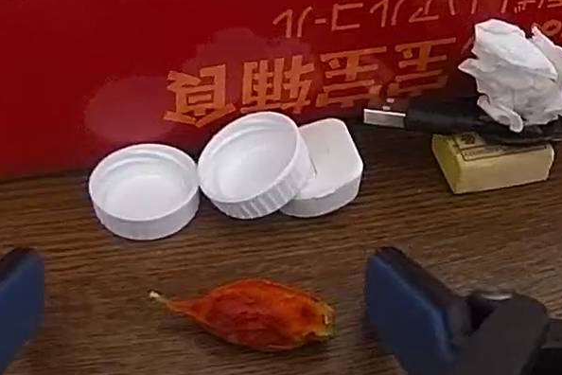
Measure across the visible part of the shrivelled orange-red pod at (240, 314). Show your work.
Actual size ≈ 1.5 cm
Endpoints: (233, 343), (250, 279)
Size in the image = √((250 - 233)² + (343 - 279)²) = 66 px
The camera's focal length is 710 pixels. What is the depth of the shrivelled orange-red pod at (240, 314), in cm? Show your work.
Depth = focal length × actual size / size in the image = 710 × 1.5 / 66 = 16.1 cm
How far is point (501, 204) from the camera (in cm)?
18.7
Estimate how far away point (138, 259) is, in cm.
18.0
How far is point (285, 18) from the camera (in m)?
0.182
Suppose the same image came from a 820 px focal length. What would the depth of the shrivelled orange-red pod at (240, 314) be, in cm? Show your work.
Depth = focal length × actual size / size in the image = 820 × 1.5 / 66 = 18.6 cm
